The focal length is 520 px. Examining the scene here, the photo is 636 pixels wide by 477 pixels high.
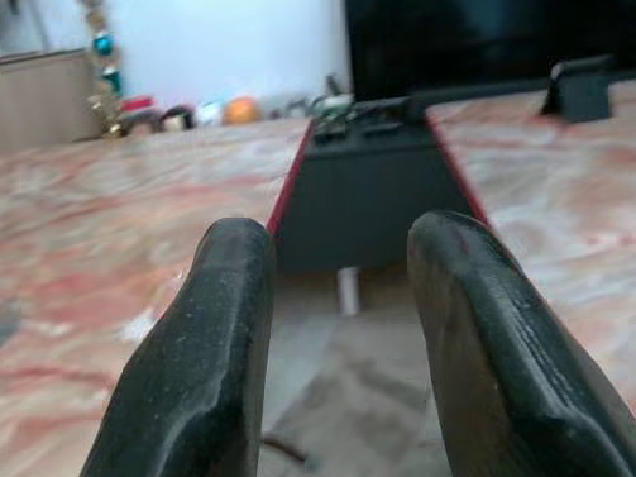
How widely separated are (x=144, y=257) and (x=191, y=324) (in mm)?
420

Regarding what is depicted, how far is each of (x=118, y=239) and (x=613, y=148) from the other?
1.737ft

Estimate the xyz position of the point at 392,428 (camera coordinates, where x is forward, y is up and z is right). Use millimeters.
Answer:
(1166, -425, 167)

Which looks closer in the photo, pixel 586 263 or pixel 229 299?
pixel 229 299

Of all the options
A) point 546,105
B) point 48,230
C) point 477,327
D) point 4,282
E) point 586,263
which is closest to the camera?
point 477,327

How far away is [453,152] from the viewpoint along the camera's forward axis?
621 millimetres

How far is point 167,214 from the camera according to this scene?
55.9cm

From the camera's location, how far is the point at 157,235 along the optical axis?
50.4 cm

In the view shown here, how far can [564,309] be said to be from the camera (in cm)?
30.6

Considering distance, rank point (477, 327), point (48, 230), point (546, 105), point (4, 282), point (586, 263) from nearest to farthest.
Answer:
point (477, 327), point (586, 263), point (4, 282), point (48, 230), point (546, 105)

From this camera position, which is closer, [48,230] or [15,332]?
[15,332]

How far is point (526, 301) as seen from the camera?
7.0 cm

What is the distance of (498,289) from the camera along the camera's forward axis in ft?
0.236

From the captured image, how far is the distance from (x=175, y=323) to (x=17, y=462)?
10.03 inches

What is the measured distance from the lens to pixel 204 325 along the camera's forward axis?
0.212ft

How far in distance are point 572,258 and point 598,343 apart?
0.311 feet

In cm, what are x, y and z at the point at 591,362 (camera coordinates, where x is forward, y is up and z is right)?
(6.4, -1.5, 3.4)

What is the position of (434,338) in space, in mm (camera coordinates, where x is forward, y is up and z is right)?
(89, -17, 20)

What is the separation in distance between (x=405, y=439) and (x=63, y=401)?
3.164 ft

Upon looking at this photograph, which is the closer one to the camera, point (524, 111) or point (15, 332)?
point (15, 332)

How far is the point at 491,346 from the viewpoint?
0.065 metres

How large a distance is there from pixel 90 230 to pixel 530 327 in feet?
1.800

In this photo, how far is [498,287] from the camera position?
72 millimetres
